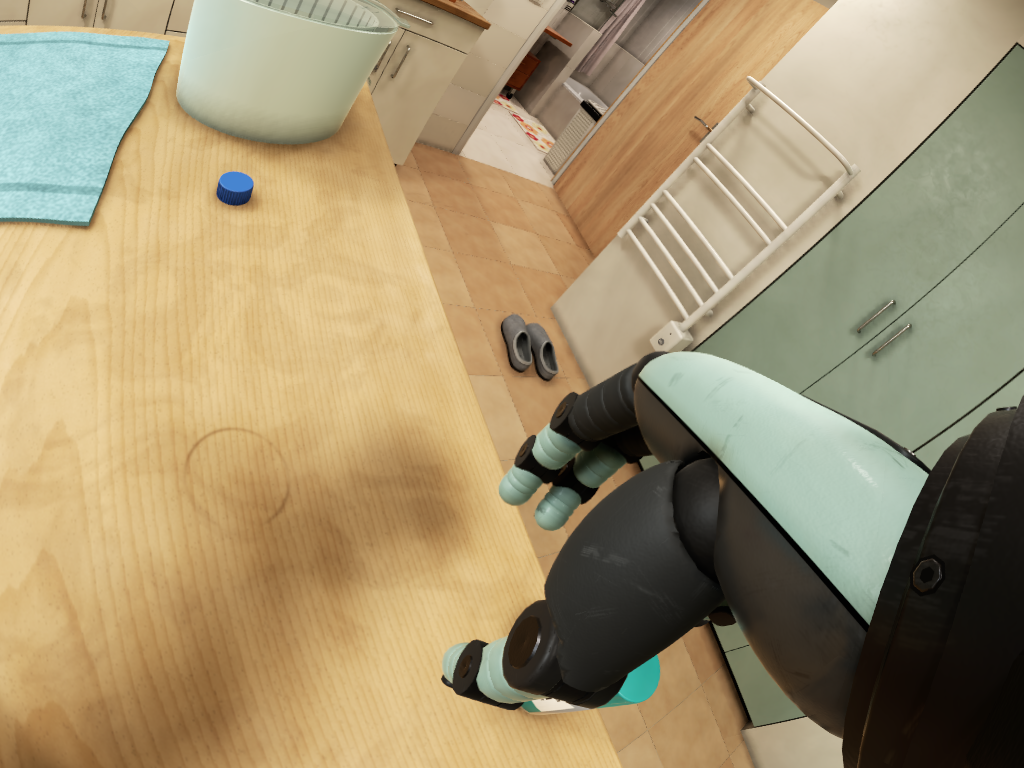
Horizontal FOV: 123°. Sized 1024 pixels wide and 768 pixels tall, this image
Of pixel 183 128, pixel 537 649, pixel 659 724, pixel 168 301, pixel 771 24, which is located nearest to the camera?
pixel 537 649

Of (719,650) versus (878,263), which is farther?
(719,650)

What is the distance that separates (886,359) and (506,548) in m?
1.297

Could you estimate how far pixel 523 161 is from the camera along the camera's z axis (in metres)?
3.109

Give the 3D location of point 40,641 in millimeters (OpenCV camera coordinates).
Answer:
(-231, 126, 127)

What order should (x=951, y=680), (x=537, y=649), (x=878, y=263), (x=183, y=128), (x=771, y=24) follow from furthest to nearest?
(x=771, y=24) → (x=878, y=263) → (x=183, y=128) → (x=537, y=649) → (x=951, y=680)

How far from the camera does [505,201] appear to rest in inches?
100.04

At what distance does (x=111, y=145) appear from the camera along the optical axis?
0.983 feet

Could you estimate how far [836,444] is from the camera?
0.056 m

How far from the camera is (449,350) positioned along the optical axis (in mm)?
410

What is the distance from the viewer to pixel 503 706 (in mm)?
109

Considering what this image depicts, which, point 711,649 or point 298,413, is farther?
point 711,649

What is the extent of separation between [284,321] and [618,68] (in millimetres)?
5150

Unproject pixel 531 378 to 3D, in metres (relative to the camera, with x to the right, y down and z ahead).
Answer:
(0.072, -0.020, 1.765)

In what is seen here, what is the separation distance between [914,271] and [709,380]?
1435 mm

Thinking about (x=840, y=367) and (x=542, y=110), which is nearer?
(x=840, y=367)

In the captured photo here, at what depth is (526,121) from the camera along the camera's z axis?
3.805m

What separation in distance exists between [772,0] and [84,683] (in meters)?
3.141

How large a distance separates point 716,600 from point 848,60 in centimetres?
179.5

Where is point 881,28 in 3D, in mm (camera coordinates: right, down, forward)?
(1195, -1150, 907)

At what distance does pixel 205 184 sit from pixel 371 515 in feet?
1.105

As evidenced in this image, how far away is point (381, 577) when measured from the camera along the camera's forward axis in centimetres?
26.4

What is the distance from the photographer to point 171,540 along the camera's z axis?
0.203 m
